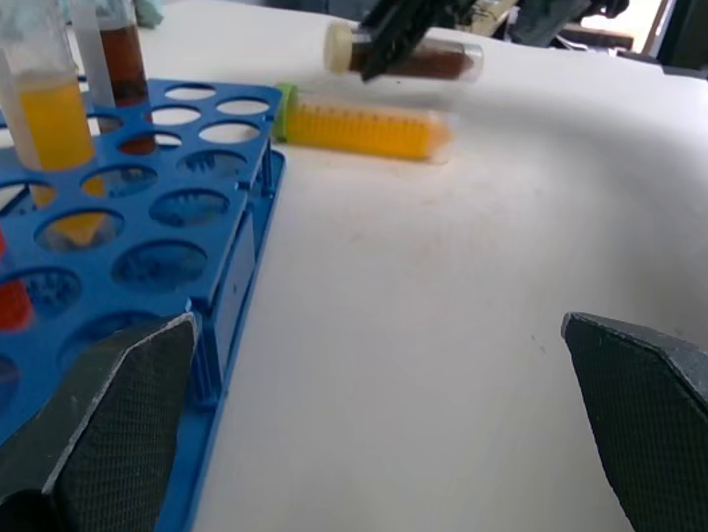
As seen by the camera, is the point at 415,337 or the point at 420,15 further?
the point at 420,15

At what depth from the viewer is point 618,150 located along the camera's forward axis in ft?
1.217

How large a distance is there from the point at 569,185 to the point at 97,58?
0.867 feet

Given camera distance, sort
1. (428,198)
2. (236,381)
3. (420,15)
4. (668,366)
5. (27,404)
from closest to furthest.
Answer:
(668,366), (27,404), (236,381), (428,198), (420,15)

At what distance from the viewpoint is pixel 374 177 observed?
0.314 metres

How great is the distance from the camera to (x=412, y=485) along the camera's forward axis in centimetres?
15.1

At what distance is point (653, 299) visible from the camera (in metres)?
0.233

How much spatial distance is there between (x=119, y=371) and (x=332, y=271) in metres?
0.170

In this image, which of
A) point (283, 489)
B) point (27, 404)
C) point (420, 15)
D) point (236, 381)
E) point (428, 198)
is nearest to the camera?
point (27, 404)

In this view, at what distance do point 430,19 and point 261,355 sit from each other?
10.93 inches

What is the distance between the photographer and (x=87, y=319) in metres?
0.136

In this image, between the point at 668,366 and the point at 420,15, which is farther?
the point at 420,15

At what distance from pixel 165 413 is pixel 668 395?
0.072 meters

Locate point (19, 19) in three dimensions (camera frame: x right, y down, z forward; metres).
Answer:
(-0.110, -0.081, 0.171)

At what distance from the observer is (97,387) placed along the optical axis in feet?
0.210

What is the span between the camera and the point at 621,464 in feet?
0.267

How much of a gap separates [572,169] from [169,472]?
320mm

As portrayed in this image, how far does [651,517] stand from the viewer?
0.074 metres

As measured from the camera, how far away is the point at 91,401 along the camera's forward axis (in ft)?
0.203

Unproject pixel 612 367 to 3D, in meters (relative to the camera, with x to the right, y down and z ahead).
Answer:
(0.041, 0.016, 0.085)

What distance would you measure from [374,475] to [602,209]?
0.217 m

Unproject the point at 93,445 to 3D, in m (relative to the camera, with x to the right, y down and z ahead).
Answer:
(-0.031, 0.021, 0.060)

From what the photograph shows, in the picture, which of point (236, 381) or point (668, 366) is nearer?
point (668, 366)
